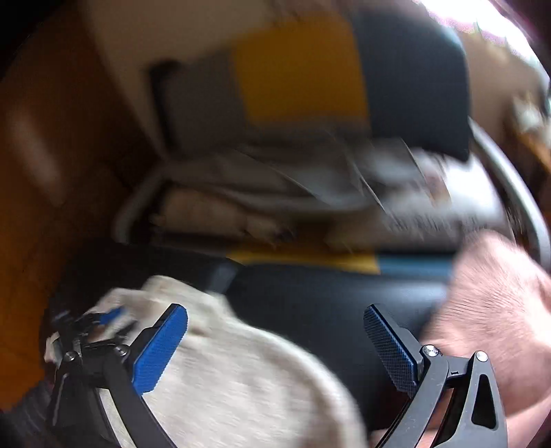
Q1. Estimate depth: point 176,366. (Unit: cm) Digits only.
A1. 20.0

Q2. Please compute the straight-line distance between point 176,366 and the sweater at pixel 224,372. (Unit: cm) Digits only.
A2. 6.6

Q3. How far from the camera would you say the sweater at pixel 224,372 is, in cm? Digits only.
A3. 18.8

